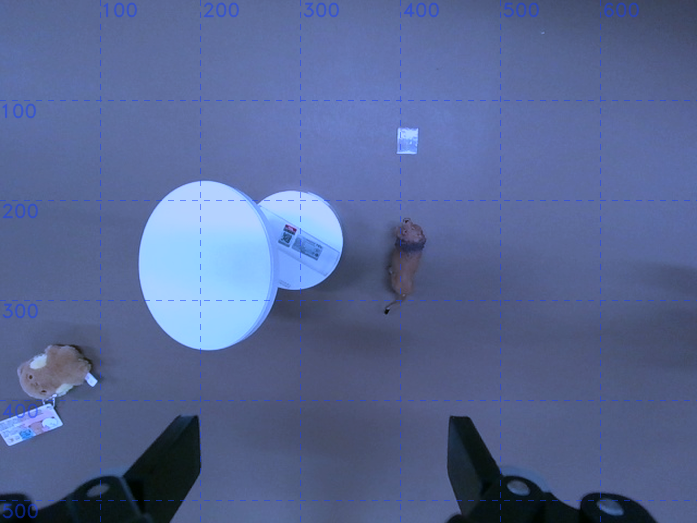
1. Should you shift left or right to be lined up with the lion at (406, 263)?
Right
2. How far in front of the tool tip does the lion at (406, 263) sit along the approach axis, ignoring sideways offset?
31.5cm
